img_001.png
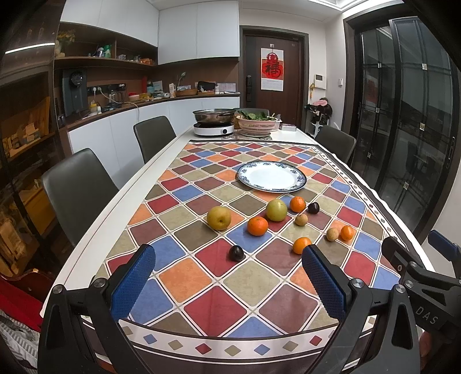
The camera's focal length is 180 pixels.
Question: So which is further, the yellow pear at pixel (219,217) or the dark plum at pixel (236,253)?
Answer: yellow pear

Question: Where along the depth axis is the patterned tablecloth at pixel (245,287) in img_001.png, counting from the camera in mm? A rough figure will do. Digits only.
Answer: 245

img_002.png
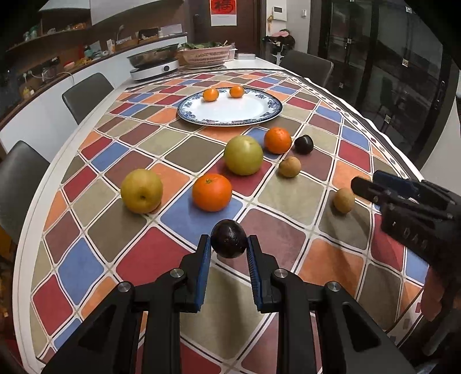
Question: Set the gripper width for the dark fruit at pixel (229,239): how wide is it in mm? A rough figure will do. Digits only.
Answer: 24

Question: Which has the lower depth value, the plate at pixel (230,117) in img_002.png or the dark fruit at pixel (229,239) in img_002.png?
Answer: dark fruit

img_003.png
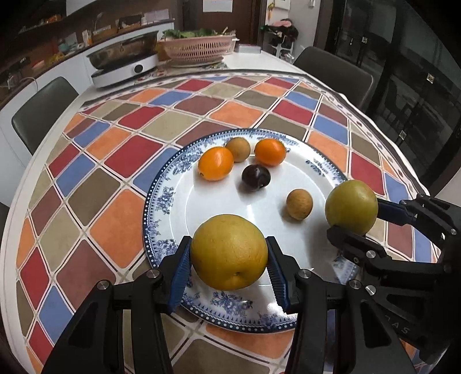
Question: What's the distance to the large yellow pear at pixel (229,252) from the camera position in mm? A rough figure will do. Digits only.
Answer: 86

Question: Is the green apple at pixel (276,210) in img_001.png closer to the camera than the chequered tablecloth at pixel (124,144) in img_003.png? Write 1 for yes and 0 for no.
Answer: 0

